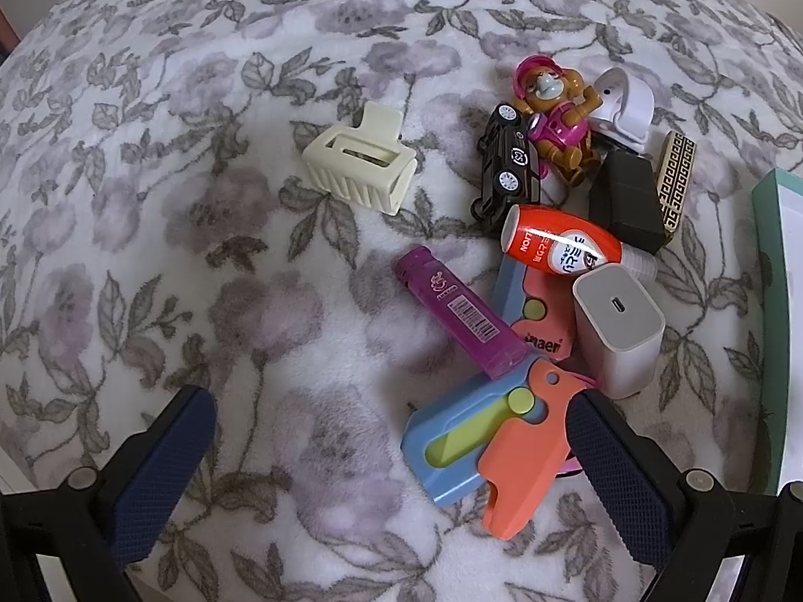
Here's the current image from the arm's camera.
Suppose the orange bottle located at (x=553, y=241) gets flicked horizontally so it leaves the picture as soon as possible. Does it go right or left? Right
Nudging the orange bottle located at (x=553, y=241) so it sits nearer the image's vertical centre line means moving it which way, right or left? Left
